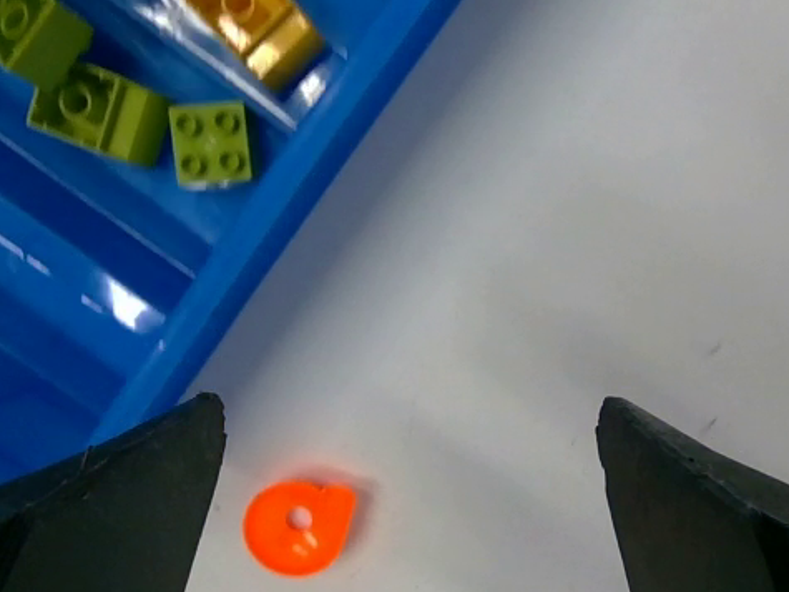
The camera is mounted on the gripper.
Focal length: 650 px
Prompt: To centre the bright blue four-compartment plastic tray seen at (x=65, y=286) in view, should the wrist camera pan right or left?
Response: left

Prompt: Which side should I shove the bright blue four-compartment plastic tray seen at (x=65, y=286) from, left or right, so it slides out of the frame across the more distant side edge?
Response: left

